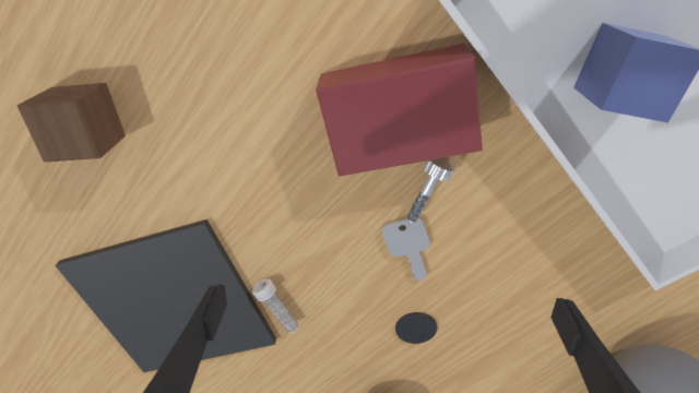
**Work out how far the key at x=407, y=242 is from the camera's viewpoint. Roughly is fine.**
250 mm

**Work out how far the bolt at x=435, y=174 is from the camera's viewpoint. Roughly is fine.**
216 mm

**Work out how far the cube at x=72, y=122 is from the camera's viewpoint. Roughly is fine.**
195 mm

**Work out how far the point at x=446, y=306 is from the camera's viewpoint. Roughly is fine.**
277 mm

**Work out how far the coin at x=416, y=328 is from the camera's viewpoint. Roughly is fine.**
284 mm

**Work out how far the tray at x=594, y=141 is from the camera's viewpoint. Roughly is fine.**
217 mm

